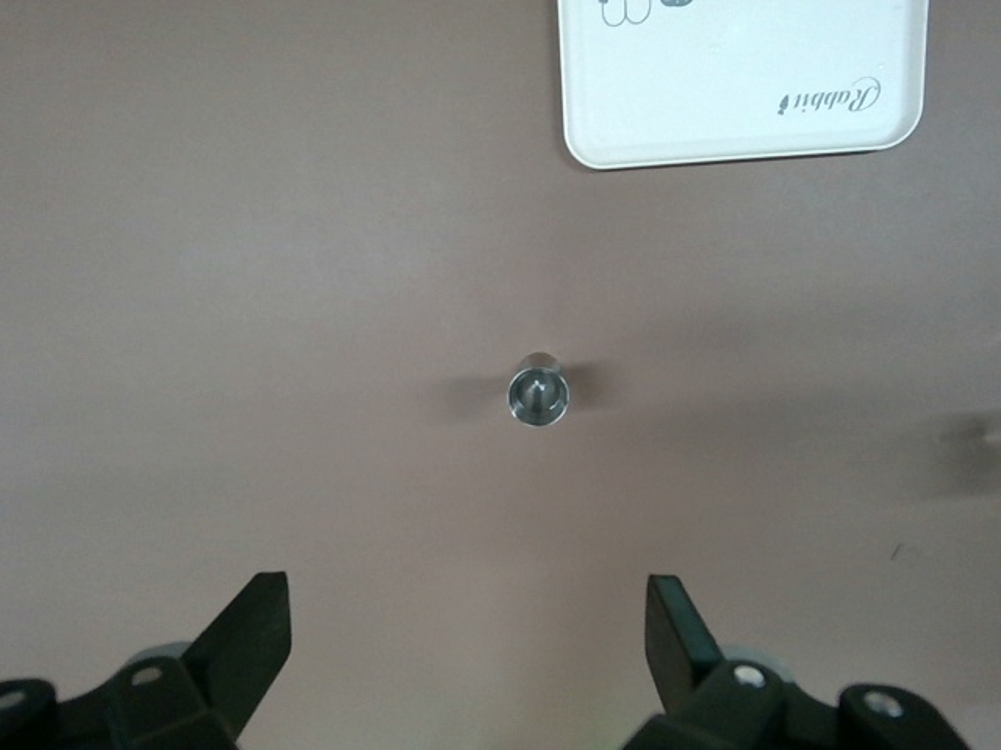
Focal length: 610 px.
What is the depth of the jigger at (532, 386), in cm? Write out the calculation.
Physical span ≈ 4.8 cm
Edges: (513, 377), (568, 404)
Span in the image = sqrt((568 - 513)^2 + (404 - 377)^2) = 61 px
Distance = focal length * physical span / span in the image = 610 * 4.8 / 61 = 48.0 cm
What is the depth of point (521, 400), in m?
0.468
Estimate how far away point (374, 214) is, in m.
0.563
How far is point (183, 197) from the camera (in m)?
0.567
